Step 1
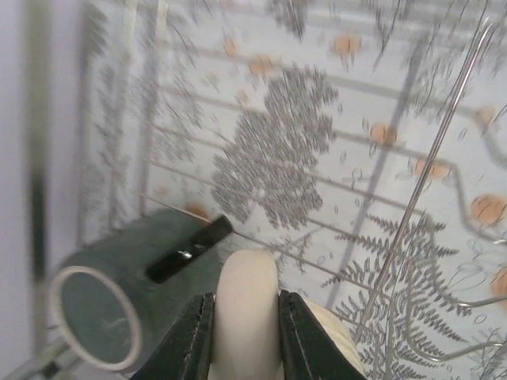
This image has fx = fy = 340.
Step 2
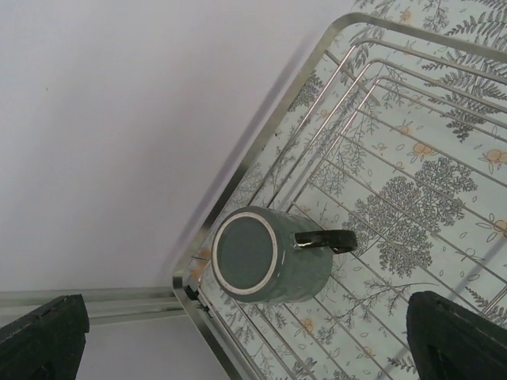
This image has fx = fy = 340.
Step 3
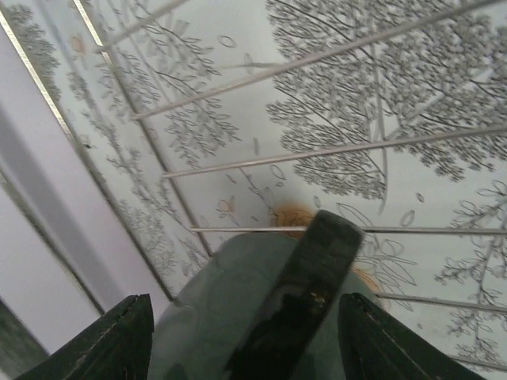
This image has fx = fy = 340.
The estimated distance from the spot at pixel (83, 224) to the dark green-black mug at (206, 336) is 16 centimetres.
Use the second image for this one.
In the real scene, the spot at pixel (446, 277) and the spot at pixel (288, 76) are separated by 27 centimetres, point to point.
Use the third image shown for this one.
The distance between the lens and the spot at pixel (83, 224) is 22 centimetres.
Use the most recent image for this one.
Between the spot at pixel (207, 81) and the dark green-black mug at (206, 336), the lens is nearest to the dark green-black mug at (206, 336).
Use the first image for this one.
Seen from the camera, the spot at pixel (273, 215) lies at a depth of 27 centimetres.
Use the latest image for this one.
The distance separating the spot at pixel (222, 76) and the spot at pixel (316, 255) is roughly 9 centimetres.
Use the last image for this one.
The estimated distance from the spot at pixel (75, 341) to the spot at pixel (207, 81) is 11 centimetres.
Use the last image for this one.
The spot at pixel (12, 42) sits 20 centimetres from the camera.
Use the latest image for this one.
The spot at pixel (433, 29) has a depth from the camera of 10 centimetres.
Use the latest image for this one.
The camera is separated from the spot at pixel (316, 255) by 9 centimetres.
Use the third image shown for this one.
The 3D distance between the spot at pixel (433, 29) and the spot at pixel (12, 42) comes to 22 centimetres.
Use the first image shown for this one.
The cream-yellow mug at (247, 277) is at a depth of 10 centimetres.
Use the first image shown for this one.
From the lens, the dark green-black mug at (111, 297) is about 20 centimetres away.
